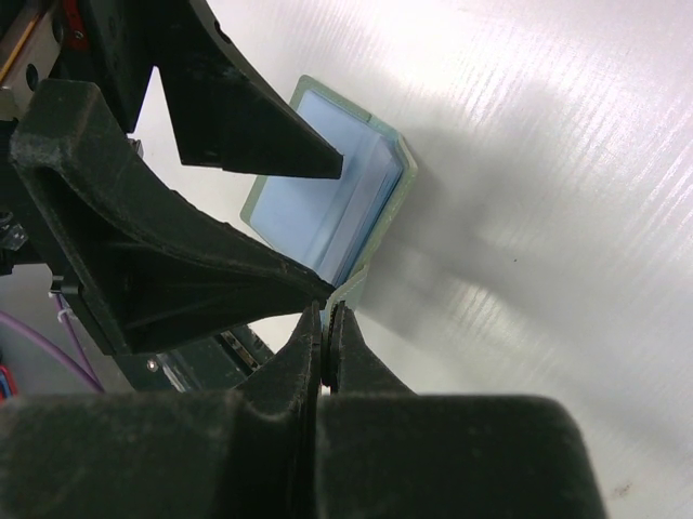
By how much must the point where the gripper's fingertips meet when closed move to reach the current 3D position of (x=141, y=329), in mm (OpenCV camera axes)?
(-68, 4, 0)

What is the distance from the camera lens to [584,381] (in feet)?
0.586

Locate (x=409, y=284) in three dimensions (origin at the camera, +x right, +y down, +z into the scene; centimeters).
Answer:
(3.2, 1.2, 22.5)

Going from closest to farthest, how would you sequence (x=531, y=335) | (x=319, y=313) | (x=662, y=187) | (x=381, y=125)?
(x=319, y=313)
(x=662, y=187)
(x=531, y=335)
(x=381, y=125)

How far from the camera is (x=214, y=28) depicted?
16.1cm

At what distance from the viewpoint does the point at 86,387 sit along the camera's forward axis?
48.0 cm

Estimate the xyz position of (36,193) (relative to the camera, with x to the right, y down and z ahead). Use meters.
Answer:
(-0.062, -0.014, 0.083)

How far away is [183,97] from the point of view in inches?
6.84

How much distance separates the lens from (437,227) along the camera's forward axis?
0.214m

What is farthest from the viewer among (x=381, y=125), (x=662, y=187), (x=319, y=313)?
(x=381, y=125)

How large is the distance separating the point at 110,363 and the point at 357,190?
363 millimetres

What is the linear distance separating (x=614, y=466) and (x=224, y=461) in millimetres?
195

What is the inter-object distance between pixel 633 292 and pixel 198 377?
1.013 ft

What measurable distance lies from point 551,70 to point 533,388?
13.9 cm

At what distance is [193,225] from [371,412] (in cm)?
9.8

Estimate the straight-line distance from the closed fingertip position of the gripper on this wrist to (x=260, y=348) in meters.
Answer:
0.175

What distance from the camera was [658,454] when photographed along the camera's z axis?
164 mm

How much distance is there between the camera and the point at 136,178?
0.325 feet

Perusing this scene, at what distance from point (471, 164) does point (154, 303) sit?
0.150 m

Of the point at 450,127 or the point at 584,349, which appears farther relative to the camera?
the point at 450,127

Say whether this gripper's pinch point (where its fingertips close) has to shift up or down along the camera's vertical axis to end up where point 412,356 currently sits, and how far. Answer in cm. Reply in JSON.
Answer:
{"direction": "down", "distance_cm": 3.1}

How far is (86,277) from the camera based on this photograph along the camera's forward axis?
4.33 inches

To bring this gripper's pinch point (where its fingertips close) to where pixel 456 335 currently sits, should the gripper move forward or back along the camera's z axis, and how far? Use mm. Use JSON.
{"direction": "forward", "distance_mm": 63}

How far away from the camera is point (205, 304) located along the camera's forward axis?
0.481 ft

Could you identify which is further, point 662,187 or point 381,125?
point 381,125

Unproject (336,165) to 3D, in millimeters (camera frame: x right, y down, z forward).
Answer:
(-7, -48, 211)
